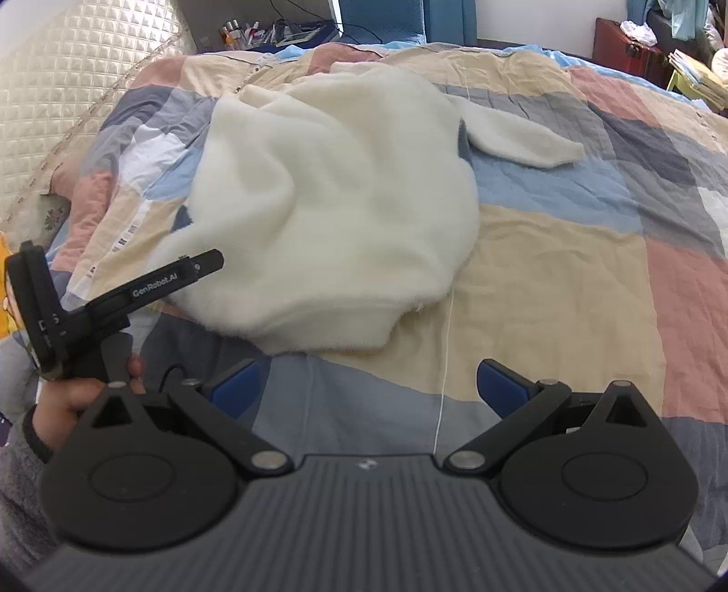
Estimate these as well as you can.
dist pixel (449,376) to pixel (421,365) in mm? Number only.
=> 29
If you measured from the camera, would pixel (326,398) or pixel (632,111) be closer?
=> pixel (326,398)
Depth to pixel (519,24), please. Measure in mm. Number only.
=> 1505
